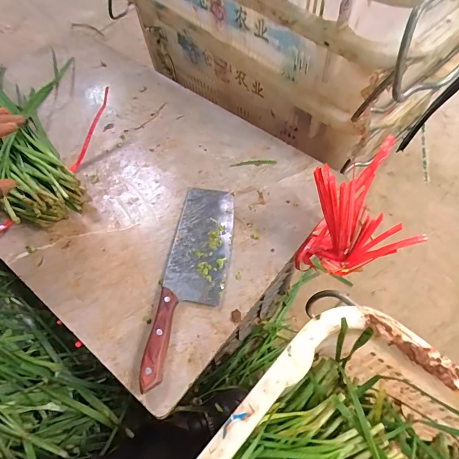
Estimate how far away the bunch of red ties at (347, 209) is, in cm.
43.7
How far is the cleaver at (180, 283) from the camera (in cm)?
44.9
